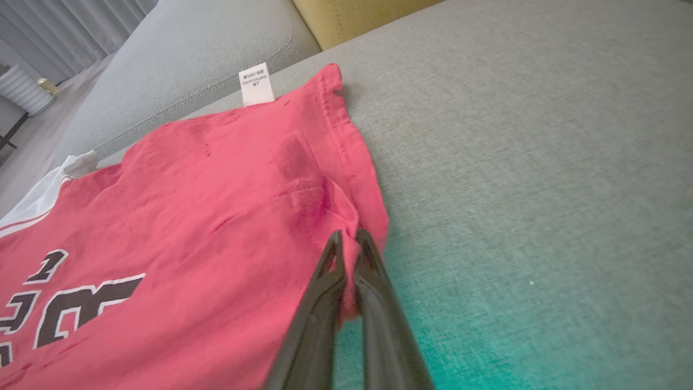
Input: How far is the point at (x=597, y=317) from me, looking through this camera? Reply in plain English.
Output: From the lens, the point at (x=597, y=317) is about 9.3 cm away.
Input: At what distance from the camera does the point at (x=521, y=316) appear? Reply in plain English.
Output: The depth of the point at (x=521, y=316) is 10.0 cm.
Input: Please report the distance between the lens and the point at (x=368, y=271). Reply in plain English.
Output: Looking through the camera, the point at (x=368, y=271) is about 8.1 cm away.
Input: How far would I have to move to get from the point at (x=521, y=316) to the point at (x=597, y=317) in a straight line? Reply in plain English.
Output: The distance separating the point at (x=521, y=316) and the point at (x=597, y=317) is roughly 2.6 cm.
